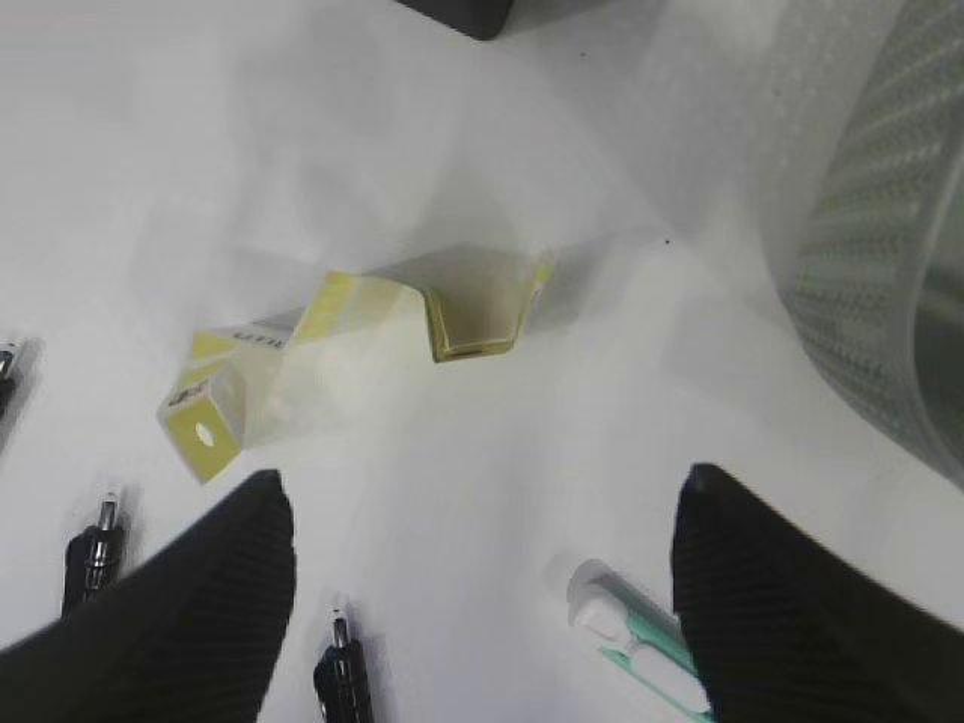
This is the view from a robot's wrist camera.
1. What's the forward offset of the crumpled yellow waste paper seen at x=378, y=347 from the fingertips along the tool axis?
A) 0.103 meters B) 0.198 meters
A) 0.103 meters
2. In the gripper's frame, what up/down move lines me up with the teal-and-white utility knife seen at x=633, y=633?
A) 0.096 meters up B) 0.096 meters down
B) 0.096 meters down
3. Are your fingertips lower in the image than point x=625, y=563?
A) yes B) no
B) no
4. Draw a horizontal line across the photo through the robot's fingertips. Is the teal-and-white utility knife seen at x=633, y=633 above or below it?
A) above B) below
B) below
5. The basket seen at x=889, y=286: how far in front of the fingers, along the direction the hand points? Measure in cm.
2.7 centimeters
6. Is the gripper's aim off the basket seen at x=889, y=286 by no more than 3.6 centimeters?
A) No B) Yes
A) No
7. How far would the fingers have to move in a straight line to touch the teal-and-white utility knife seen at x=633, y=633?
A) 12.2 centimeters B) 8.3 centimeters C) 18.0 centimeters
A) 12.2 centimeters
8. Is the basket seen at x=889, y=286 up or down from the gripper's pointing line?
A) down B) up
B) up
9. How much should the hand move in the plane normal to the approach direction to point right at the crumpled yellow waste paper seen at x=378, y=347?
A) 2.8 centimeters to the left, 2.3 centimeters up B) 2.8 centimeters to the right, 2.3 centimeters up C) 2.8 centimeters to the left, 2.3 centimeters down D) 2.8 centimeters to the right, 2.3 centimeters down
C) 2.8 centimeters to the left, 2.3 centimeters down
